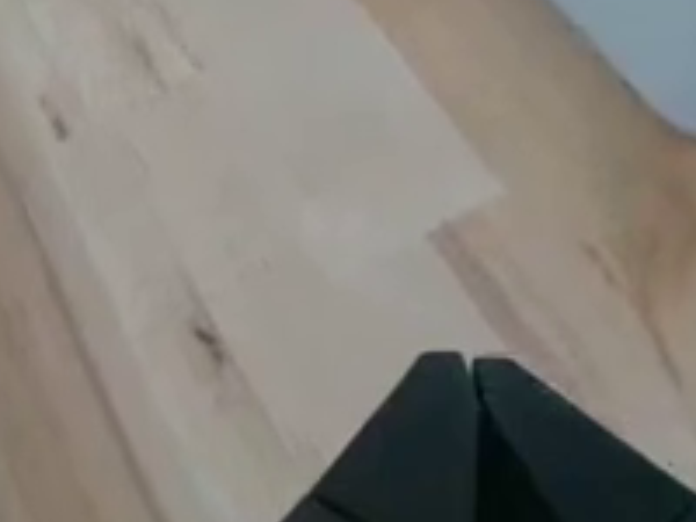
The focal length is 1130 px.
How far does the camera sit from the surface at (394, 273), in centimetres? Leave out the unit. 24.4
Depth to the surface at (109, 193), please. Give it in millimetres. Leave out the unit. 265
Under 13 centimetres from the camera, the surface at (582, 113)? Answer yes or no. No.
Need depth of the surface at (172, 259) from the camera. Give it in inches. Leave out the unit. 10.0
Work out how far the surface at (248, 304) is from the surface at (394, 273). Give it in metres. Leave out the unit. 0.032
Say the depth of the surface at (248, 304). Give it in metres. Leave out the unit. 0.245
